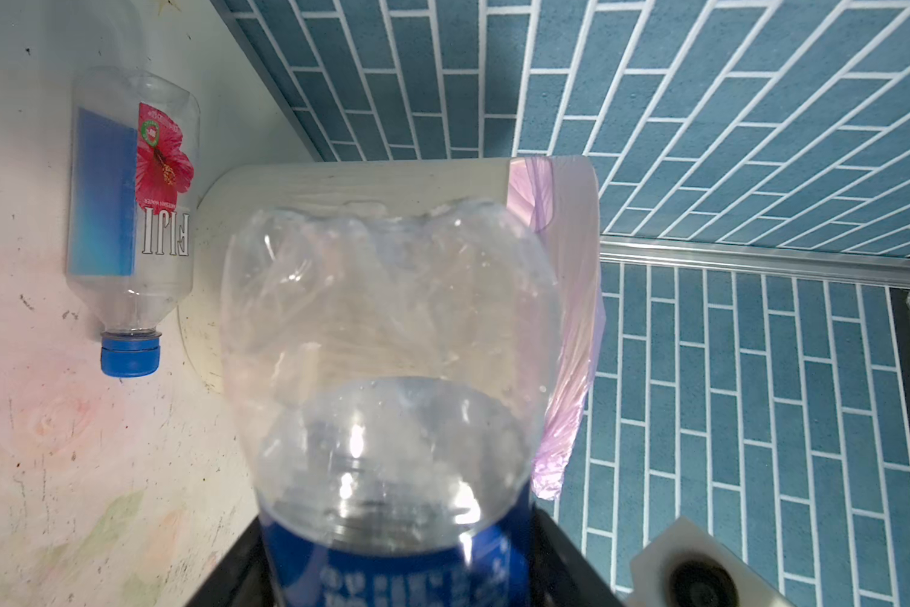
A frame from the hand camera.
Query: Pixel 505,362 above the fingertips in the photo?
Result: Yes.
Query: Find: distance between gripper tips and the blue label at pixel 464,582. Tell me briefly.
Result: My estimate: 3.1 centimeters.
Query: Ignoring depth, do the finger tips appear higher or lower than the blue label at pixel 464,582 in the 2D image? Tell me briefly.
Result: The finger tips are higher in the 2D image.
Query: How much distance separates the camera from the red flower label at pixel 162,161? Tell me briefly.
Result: I'd estimate 23.0 centimeters.
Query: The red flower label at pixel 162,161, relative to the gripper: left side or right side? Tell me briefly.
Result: For the red flower label at pixel 162,161, it's left.
